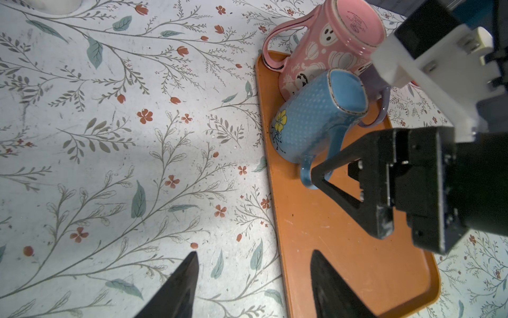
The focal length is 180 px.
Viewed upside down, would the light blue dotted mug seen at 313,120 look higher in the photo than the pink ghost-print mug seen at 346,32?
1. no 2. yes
2
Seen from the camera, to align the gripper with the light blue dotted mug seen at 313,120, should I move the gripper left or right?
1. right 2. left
1
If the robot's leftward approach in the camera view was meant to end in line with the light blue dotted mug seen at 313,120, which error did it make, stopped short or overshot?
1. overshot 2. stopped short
1
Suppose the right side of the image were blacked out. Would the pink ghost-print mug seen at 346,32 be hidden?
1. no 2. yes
2
